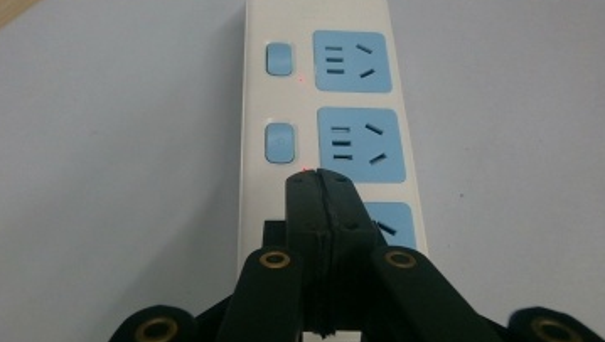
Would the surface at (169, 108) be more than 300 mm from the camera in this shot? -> No
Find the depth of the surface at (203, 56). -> About 194 mm
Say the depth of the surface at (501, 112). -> About 204 mm
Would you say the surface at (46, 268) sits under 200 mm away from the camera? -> Yes
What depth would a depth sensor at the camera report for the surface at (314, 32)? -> About 171 mm
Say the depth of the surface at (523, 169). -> About 192 mm
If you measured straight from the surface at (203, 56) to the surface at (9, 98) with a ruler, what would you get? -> About 97 mm
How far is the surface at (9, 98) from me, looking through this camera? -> About 171 mm
